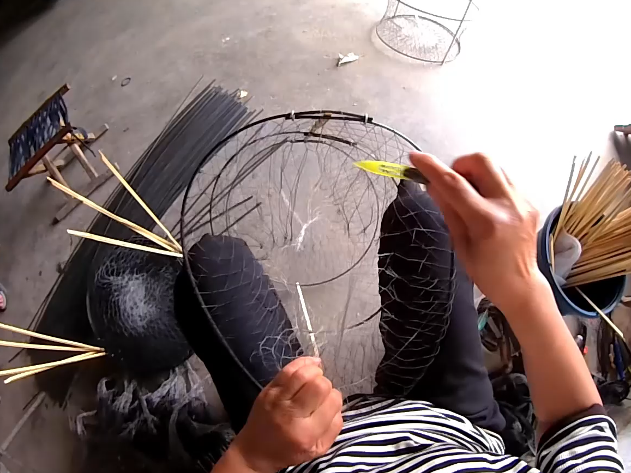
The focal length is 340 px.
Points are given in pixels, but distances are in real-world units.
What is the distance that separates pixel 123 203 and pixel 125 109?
0.441m

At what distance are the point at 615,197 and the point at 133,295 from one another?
1.103 m

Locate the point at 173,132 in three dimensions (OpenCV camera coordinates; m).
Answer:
(-0.463, -0.345, 0.992)

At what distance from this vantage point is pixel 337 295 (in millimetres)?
803

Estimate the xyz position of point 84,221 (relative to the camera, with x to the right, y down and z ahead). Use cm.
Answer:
(-75.7, -6.3, 91.5)

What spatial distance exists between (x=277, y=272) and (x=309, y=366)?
52.2cm

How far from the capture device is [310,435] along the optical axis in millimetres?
256

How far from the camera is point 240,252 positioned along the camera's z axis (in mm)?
408

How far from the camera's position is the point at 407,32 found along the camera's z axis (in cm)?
105.2

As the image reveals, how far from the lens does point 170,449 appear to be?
55.1cm

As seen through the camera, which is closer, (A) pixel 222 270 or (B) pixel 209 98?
(A) pixel 222 270

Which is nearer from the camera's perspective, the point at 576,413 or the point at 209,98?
the point at 576,413

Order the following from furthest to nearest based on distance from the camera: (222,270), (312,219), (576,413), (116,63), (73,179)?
(116,63) > (73,179) > (312,219) > (222,270) > (576,413)

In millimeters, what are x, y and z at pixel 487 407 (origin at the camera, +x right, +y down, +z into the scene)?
(247, 243, 392)

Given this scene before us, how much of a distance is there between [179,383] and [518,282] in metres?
0.776

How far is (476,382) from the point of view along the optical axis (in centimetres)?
38.2

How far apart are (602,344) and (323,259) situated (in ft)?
2.835

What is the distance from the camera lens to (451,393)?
1.245ft

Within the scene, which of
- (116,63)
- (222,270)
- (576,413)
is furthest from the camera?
(116,63)

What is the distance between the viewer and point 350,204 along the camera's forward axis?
0.764 metres

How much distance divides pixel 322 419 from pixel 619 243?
0.752 metres

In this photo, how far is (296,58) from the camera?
42.61 inches

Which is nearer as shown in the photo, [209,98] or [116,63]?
[209,98]
